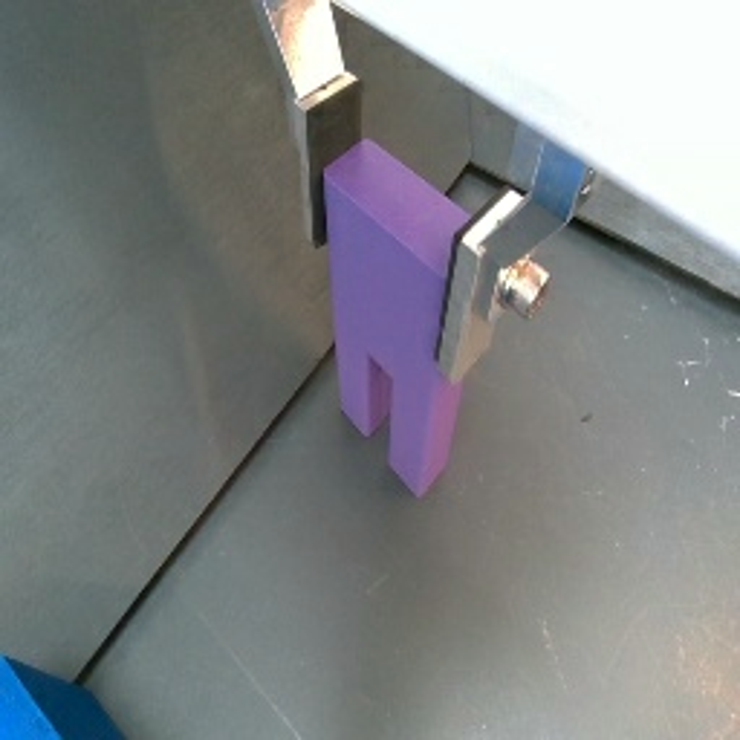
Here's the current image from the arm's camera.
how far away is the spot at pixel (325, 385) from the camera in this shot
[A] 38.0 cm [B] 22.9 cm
[B]
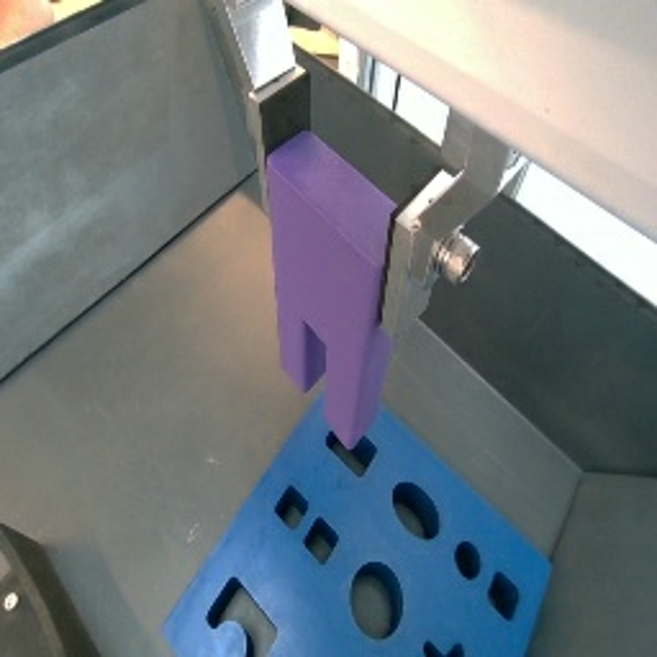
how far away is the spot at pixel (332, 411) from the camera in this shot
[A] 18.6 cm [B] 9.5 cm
[A]
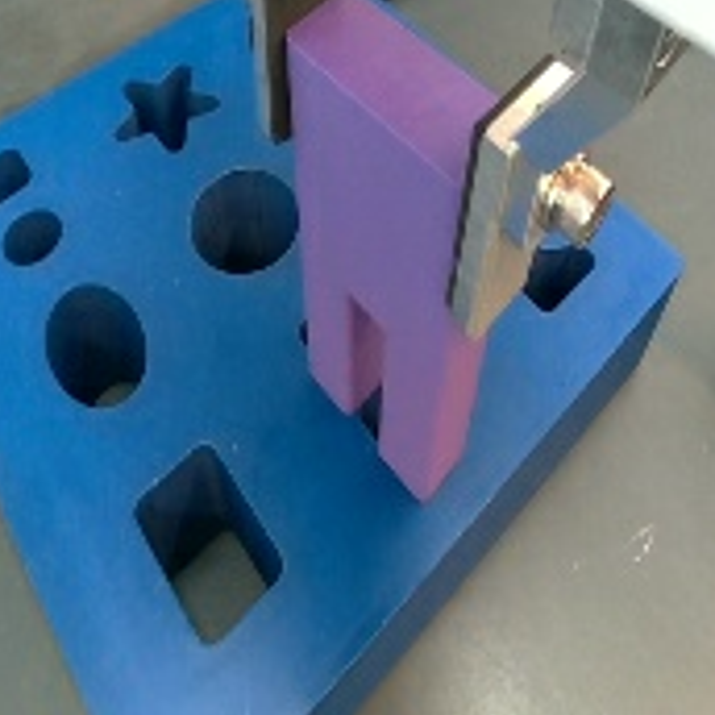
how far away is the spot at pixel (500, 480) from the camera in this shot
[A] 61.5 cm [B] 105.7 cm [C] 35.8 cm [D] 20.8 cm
[D]
